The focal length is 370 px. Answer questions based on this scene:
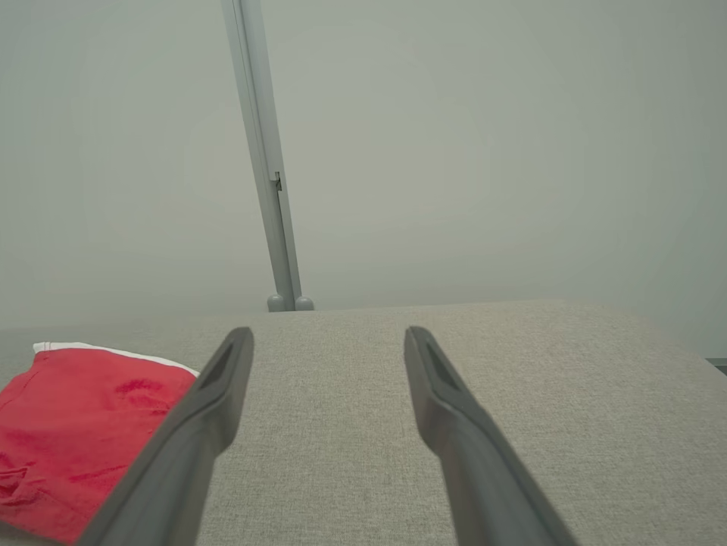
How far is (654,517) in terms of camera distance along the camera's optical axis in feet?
0.747

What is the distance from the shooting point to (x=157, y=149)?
2.274 ft

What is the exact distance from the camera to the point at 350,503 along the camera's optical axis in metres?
0.234

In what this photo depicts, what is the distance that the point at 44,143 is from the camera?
68.0 centimetres

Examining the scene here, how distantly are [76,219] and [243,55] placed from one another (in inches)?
19.26

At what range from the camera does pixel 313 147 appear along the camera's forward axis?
27.03 inches

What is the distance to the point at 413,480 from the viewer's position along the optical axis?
0.251 meters

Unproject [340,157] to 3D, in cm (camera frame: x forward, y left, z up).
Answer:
(69.3, 4.4, 20.9)

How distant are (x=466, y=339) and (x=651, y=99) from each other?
547 mm

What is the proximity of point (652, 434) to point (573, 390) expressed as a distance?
0.061 meters

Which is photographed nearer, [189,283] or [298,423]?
[298,423]

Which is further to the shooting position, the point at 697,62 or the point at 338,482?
the point at 697,62

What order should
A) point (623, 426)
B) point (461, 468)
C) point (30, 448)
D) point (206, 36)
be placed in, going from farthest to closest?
point (206, 36) > point (623, 426) > point (30, 448) > point (461, 468)

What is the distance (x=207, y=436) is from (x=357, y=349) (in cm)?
33.2

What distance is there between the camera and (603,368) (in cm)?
36.6

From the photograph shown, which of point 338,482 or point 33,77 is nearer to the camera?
point 338,482

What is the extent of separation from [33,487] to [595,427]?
39.0cm

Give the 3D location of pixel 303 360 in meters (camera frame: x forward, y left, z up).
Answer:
(0.381, 0.064, -0.092)

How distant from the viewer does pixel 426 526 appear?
223 millimetres

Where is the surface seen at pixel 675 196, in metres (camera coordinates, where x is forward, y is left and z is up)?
(0.713, -0.545, 0.132)

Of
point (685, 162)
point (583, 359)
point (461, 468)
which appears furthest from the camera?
point (685, 162)

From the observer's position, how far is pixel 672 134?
67.4 cm

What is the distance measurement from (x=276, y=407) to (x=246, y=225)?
518 millimetres
